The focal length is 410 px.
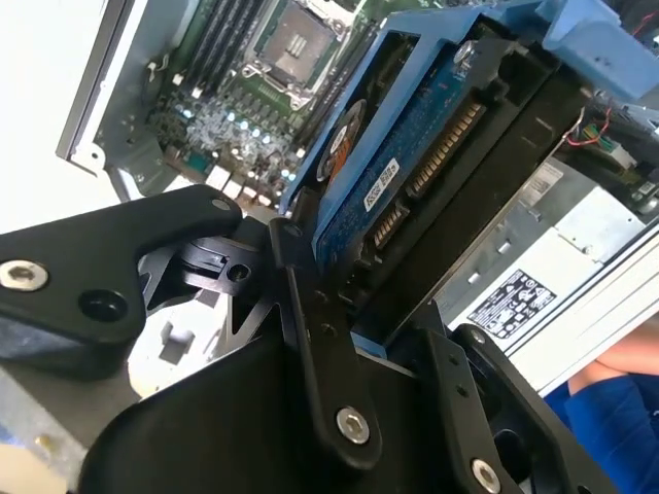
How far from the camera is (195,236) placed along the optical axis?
0.099m

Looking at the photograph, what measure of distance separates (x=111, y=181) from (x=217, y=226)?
0.833 feet

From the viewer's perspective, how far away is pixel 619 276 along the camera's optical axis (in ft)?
1.144

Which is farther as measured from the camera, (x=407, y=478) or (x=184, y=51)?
(x=184, y=51)

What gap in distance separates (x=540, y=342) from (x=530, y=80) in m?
0.361

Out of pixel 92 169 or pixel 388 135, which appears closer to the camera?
pixel 388 135

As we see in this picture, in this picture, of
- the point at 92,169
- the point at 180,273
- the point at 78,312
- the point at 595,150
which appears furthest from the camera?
the point at 595,150

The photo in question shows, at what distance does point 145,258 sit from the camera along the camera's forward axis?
9.2 cm

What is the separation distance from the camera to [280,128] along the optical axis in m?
0.439

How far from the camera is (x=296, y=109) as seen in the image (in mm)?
429

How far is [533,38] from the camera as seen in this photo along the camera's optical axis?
88 millimetres

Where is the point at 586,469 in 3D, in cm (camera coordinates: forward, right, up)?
(8.5, 5.5, -4.7)

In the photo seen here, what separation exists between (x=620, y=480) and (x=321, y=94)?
77.1cm

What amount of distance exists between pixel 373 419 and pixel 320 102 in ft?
1.306

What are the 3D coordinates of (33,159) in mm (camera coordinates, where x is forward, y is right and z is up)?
(470, -343, 100)

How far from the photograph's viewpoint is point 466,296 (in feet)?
1.239

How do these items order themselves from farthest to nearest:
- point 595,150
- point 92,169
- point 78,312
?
1. point 595,150
2. point 92,169
3. point 78,312

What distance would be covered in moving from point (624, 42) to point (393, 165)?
0.177 ft

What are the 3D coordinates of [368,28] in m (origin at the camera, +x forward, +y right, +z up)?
(0.392, 0.039, 0.210)

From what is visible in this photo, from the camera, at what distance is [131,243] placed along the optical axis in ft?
0.271

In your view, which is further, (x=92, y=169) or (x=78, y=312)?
(x=92, y=169)

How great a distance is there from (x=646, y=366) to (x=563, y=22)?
86.0cm

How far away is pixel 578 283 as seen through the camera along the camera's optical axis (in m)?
0.353
